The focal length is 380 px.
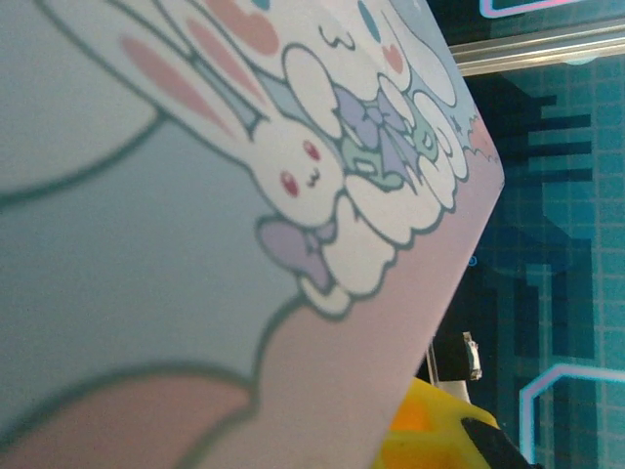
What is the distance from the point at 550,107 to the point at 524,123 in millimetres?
43

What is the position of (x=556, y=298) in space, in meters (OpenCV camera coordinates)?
(0.370, 0.098, 0.572)

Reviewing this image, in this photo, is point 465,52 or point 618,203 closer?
point 618,203

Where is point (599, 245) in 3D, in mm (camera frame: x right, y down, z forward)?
(428, 18, 561)

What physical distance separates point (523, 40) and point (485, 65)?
0.209 ft

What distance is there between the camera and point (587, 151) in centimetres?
58.4

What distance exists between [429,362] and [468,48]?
0.628m

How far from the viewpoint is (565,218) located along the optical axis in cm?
58.2

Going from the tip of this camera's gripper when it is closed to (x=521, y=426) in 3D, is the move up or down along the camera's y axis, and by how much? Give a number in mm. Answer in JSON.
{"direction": "down", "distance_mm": 254}

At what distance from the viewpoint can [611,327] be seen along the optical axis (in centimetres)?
54.0

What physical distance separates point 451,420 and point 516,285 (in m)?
0.614

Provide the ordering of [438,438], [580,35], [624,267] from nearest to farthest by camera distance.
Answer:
1. [438,438]
2. [624,267]
3. [580,35]

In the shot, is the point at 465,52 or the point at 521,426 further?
the point at 465,52

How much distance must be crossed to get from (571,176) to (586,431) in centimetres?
37.3

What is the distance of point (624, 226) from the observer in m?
0.553

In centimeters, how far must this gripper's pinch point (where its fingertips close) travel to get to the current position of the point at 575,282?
61.6

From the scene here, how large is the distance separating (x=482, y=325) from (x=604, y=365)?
164mm

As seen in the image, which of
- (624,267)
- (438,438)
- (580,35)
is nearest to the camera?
(438,438)

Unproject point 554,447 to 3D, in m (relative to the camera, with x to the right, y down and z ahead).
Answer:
(0.350, 0.308, 0.544)

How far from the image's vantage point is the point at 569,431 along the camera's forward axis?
0.540 m

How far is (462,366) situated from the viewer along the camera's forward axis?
7.35 inches

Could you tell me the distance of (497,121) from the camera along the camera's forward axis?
640 millimetres

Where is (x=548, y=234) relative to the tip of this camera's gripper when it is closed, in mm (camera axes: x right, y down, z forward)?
(367, -34, 495)

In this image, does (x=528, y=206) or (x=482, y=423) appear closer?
(x=482, y=423)

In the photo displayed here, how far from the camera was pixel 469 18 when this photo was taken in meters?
0.586

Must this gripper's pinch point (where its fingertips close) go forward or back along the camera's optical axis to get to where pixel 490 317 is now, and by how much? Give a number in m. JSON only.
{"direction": "forward", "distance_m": 0.508}

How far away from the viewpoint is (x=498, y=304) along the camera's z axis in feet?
1.969
